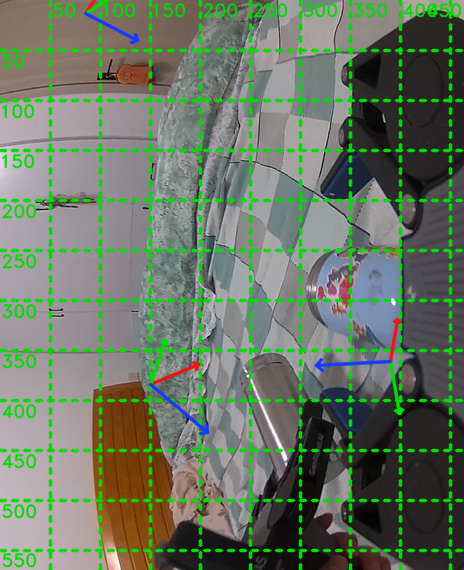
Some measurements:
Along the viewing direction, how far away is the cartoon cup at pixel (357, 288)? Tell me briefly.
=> I'd estimate 7.5 inches.
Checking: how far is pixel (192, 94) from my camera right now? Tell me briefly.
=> Looks like 24.1 inches.
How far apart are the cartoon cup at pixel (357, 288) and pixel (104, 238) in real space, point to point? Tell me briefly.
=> They're about 76.9 inches apart.
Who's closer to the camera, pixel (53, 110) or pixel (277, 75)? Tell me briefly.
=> Looks like pixel (277, 75).
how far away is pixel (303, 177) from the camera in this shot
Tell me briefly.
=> About 14.7 inches.
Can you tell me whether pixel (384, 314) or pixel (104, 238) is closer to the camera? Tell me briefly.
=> Going with pixel (384, 314).
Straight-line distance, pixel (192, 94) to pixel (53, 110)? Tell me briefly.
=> Best guess: 54.1 inches.
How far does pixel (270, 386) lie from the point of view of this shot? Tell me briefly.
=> Its depth is about 10.4 inches.
